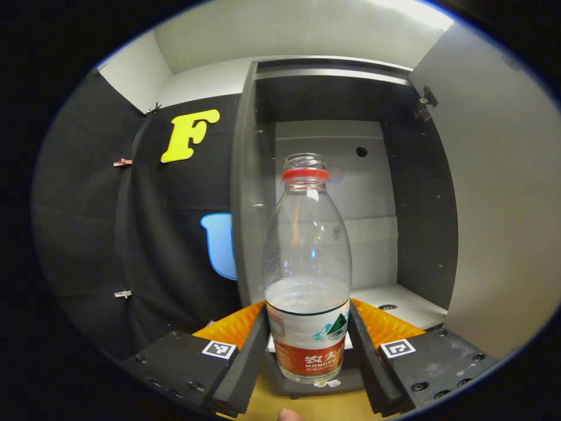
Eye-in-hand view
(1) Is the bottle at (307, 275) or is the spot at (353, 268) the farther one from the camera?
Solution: Probably the spot at (353, 268).
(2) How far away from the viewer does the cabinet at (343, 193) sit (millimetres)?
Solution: The cabinet at (343, 193) sits about 515 millimetres away.
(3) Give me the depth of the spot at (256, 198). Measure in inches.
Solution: Somewhere near 12.4 inches.
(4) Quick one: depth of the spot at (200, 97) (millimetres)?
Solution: The spot at (200, 97) sits about 844 millimetres away.
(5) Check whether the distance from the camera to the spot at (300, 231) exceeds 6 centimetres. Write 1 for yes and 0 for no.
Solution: 1
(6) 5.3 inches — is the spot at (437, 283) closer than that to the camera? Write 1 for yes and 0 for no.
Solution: 0
